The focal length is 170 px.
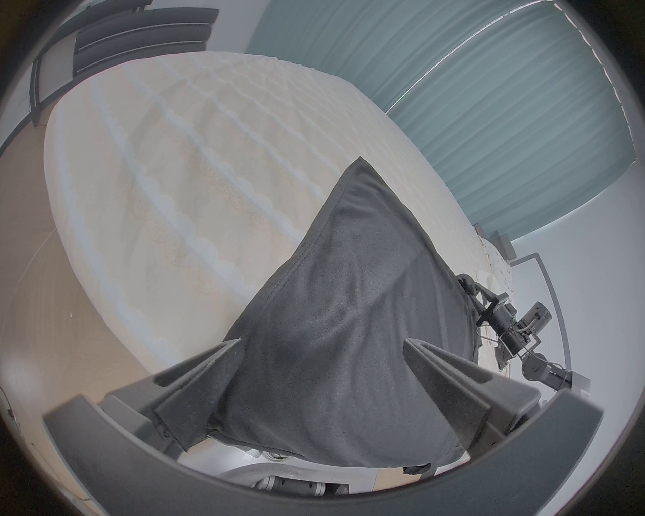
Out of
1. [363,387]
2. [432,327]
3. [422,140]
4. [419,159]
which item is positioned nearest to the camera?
[363,387]

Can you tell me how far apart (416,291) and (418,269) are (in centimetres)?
4.4

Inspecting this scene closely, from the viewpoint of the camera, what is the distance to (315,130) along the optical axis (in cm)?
28.7

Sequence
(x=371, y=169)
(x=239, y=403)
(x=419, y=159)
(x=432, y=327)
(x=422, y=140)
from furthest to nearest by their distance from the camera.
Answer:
(x=422, y=140) → (x=419, y=159) → (x=371, y=169) → (x=432, y=327) → (x=239, y=403)

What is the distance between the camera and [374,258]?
224 mm

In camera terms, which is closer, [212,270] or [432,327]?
[212,270]

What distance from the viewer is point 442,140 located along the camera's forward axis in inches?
41.67

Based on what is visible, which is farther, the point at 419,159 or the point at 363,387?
the point at 419,159

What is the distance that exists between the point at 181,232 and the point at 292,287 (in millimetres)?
104

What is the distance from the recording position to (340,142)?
0.317 metres

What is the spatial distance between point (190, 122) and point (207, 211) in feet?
0.455

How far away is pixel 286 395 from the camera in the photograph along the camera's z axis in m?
0.112

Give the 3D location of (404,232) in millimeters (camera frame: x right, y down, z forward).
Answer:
(151, -46, 299)

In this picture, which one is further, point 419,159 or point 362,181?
point 419,159

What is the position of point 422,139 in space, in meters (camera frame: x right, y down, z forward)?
(0.821, -0.966, 1.139)

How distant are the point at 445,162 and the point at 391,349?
1.639 m

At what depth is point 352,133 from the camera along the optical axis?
1.236 ft

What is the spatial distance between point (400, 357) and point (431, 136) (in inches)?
63.88

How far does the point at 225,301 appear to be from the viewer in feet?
0.394

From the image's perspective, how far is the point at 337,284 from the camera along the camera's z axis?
0.177 meters

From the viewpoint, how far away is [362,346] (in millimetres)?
164

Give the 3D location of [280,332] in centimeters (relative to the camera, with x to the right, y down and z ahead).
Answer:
(-3.3, 5.9, 12.9)

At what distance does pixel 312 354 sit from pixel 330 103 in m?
0.595
